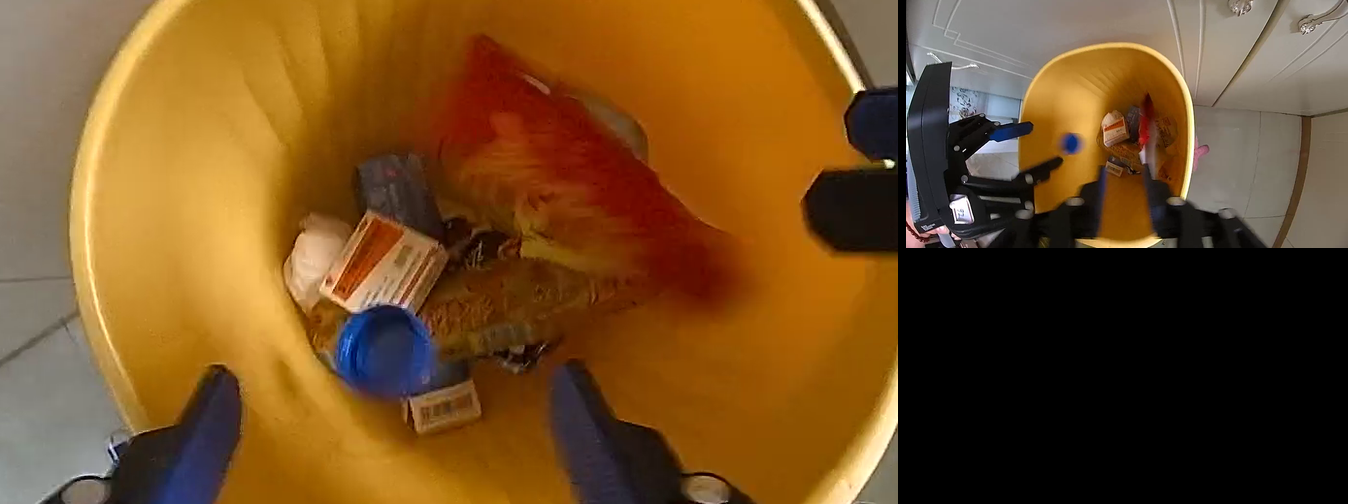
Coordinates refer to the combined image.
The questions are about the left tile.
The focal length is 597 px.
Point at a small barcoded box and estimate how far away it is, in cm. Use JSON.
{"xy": [445, 410], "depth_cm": 27.6}
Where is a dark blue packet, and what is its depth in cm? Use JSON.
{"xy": [400, 188], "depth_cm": 28.9}
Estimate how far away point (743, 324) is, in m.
0.18
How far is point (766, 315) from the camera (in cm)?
16.8
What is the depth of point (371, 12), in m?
0.19
